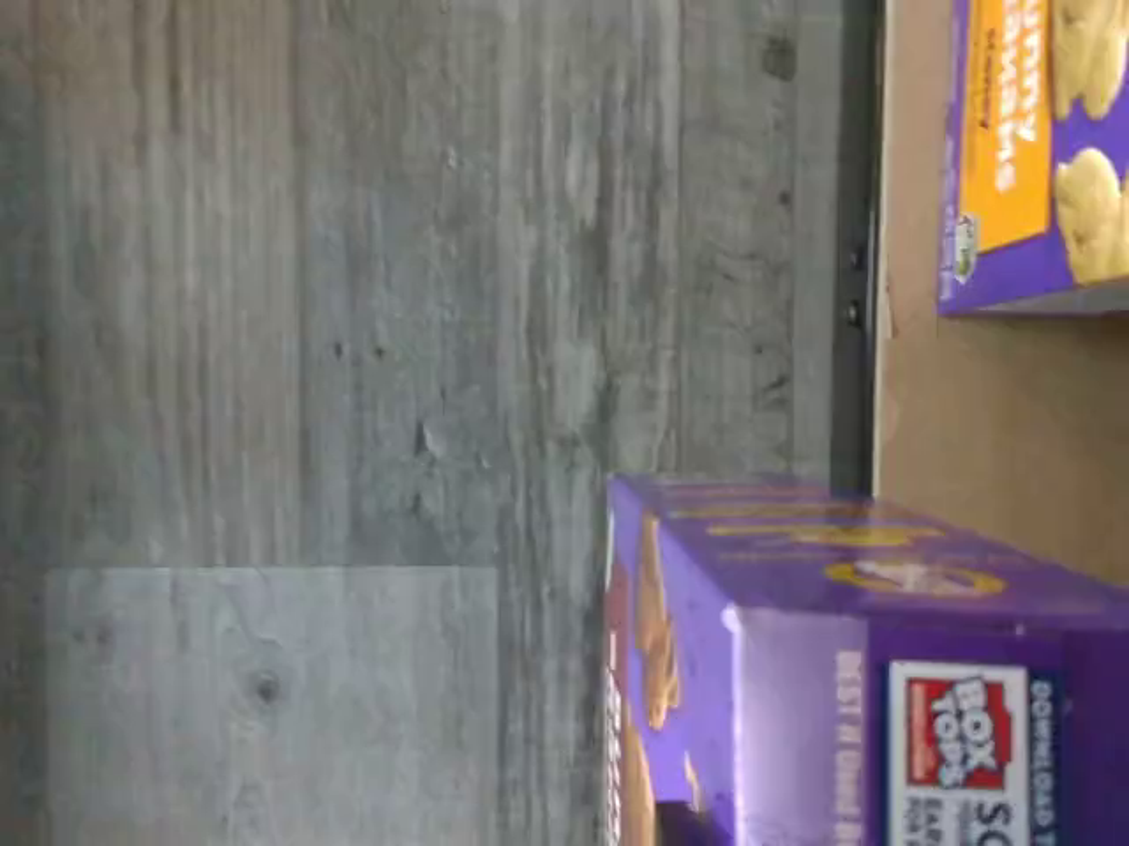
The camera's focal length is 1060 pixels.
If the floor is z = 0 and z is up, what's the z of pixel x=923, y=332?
Its height is 6.8 cm.
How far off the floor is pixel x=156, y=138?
Its height is 0.0 cm.
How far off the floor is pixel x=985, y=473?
Its height is 6.9 cm.
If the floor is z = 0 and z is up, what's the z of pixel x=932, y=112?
Its height is 7.0 cm.
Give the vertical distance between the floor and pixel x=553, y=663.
Its height is 0.0 cm.
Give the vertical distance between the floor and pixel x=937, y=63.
It's 7.0 cm up.
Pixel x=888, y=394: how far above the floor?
It's 6.7 cm up.
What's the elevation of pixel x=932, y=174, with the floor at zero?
It's 6.9 cm up.
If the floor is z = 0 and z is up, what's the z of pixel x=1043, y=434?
Its height is 6.9 cm.
